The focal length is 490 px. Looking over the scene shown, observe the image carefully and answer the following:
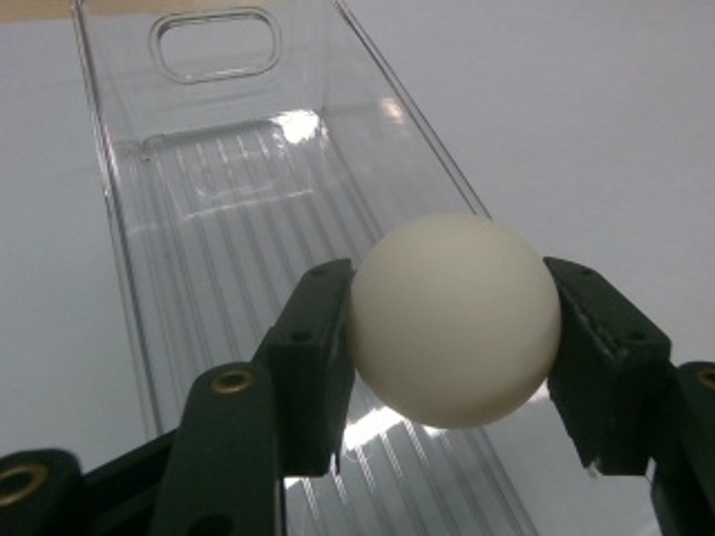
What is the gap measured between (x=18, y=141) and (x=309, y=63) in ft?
0.46

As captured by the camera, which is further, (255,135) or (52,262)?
(255,135)

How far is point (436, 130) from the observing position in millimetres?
262

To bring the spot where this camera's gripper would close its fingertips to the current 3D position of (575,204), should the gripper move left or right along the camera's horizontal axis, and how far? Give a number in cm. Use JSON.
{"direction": "right", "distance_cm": 9.2}

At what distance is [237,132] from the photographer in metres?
0.25

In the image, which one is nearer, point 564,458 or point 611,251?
point 564,458

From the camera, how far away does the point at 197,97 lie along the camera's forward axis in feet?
0.78

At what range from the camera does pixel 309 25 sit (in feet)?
0.73

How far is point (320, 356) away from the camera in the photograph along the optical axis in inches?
2.88

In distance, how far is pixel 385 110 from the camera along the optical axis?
0.27 meters

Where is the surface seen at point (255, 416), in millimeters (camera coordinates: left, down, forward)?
(13, 19, 64)

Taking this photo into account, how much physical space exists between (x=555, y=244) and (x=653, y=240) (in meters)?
0.05

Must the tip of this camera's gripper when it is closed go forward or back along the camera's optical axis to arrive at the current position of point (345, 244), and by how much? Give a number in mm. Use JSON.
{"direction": "forward", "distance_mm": 107}

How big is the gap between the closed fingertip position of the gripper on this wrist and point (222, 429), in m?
0.06

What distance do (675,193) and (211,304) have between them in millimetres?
245

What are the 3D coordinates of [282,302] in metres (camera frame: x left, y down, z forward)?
(0.030, 0.014, 0.199)

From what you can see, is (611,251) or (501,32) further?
(501,32)

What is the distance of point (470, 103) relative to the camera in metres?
0.28

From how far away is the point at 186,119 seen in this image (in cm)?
24.5

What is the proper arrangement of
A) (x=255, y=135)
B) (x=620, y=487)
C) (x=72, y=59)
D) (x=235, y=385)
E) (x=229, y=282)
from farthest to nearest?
(x=72, y=59) → (x=255, y=135) → (x=229, y=282) → (x=620, y=487) → (x=235, y=385)

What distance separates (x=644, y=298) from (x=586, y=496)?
97mm

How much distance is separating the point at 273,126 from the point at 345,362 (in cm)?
19.4

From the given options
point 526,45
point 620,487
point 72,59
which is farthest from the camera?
point 526,45

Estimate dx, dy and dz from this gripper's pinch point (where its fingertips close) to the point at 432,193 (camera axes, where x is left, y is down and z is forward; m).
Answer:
(-0.017, -0.044, 0.126)

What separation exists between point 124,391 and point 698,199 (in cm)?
29.0

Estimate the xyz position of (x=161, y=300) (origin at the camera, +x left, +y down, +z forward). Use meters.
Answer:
(0.077, 0.013, 0.197)

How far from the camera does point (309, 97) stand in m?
0.27
